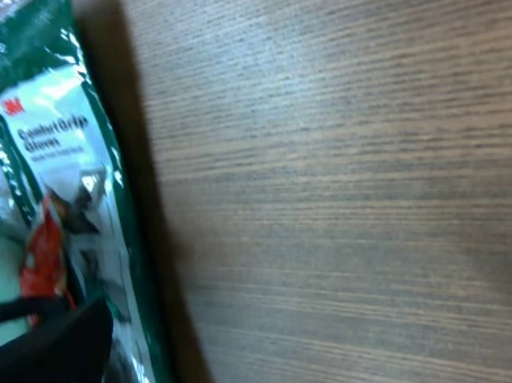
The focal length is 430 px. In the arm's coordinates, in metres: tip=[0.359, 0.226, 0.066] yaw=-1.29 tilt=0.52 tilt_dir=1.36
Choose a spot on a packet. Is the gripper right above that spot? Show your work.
Packet: at (9, 74)
Going straight down, the gripper lands at: (407, 224)
Error right in the image ≈ -0.205 m
Error up in the image ≈ 0.056 m
Image right, in the arm's axes = (cos(yaw), sin(yaw)) = (cos(-1.29), sin(-1.29)) = (0.277, -0.961)
Image up, in the arm's axes = (-sin(yaw), cos(yaw)) = (0.961, 0.277)
Move = error right · image right + error up · image up = -0.205 · (0.277, -0.961) + 0.056 · (0.961, 0.277) = (-0.003, 0.213) m
New position = tip + move = (0.359, 0.226) + (-0.003, 0.213) = (0.356, 0.439) m
Length of the move = √((-0.003)² + 0.213²) = 0.213 m
Lined up (within 0.02 m)? 0.213 ≥ 0.02, so no
